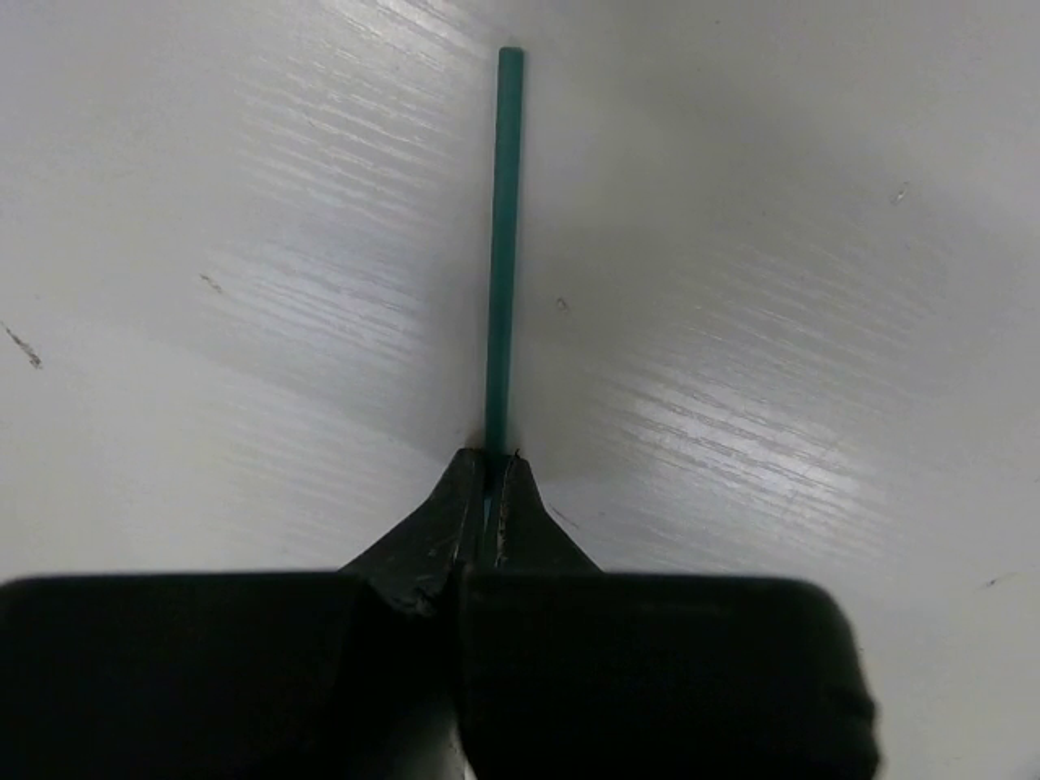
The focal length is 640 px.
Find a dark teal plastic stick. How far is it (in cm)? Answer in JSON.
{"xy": [511, 57], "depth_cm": 10.4}
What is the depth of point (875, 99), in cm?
10.7
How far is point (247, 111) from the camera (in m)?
0.111
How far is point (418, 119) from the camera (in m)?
0.111
